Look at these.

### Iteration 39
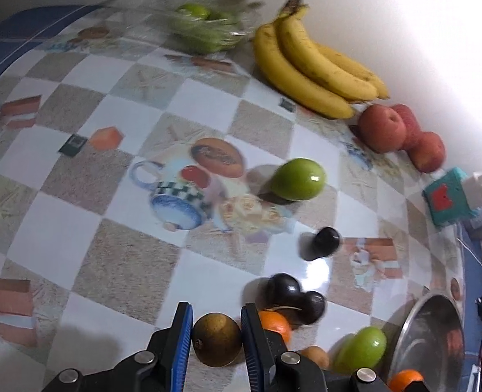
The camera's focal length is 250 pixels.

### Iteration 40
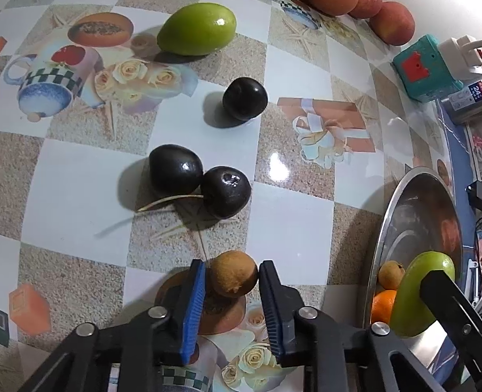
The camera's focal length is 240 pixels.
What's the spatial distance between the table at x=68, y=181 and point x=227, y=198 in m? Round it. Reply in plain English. ~0.09 m
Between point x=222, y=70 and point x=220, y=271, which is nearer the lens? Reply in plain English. Point x=220, y=271 is closer.
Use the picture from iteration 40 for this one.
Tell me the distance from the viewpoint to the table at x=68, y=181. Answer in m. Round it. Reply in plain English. The camera is 0.11 m from the table at x=68, y=181.
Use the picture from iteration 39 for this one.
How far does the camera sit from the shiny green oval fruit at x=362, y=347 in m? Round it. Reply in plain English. Estimated at 0.17 m.
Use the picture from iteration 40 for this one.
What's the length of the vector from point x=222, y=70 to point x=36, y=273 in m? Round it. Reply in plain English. Somewhere around 0.18 m.
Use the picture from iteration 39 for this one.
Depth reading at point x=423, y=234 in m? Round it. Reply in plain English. Roughly 0.31 m.
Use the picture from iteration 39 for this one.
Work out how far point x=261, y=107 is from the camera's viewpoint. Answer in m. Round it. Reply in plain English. Estimated at 0.28 m.
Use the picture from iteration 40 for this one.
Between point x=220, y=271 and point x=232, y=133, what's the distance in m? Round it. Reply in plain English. That's roughly 0.08 m.
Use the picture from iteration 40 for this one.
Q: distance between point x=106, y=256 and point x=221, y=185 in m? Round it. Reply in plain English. I'd say 0.07 m.
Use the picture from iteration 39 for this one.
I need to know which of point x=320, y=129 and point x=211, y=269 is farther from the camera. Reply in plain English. My answer is point x=320, y=129.
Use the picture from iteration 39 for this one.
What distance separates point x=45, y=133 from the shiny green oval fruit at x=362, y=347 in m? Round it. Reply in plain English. approx 0.35 m
